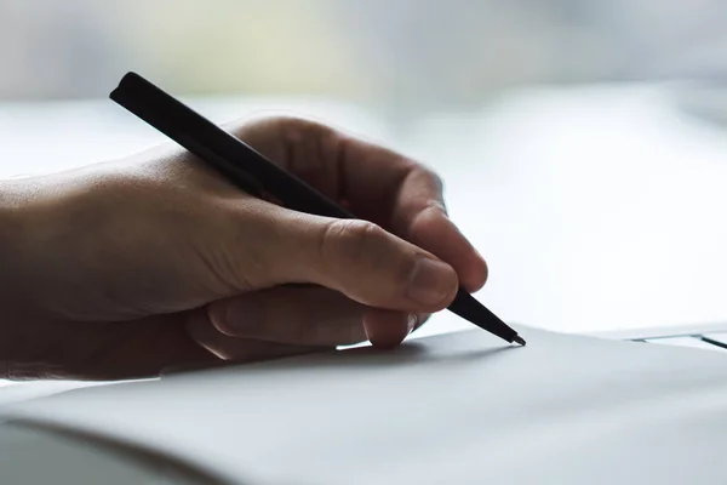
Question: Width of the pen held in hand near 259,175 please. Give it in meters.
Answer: 0.011m

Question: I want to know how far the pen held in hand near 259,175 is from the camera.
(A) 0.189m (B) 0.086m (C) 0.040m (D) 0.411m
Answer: D

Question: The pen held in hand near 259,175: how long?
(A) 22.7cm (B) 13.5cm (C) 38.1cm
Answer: B

